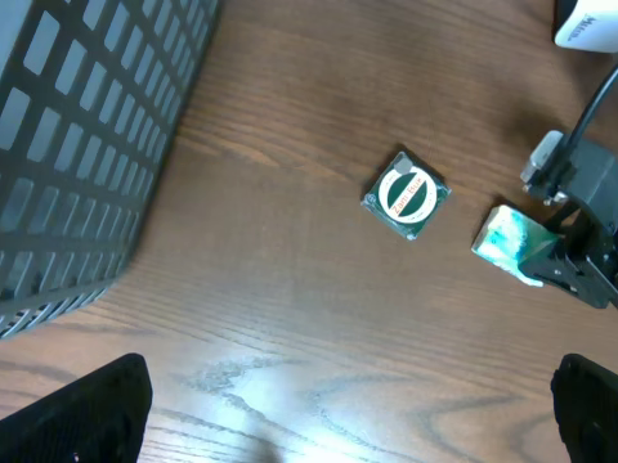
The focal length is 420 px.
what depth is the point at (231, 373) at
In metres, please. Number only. 0.412
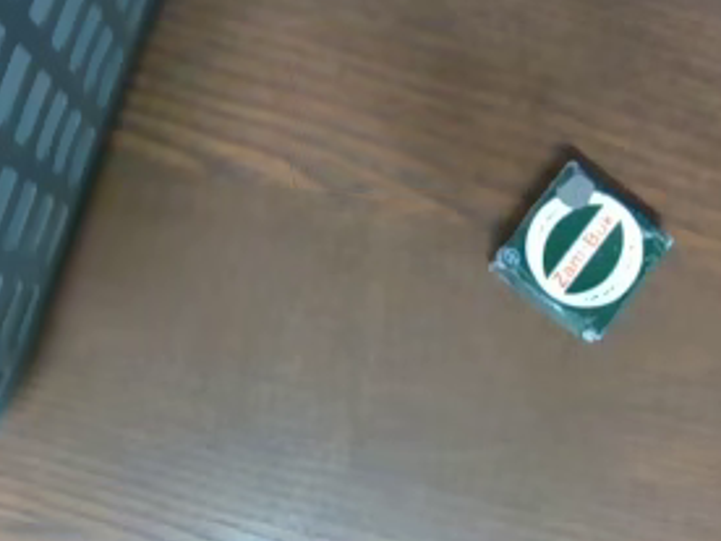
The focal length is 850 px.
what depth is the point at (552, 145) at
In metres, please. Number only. 0.430
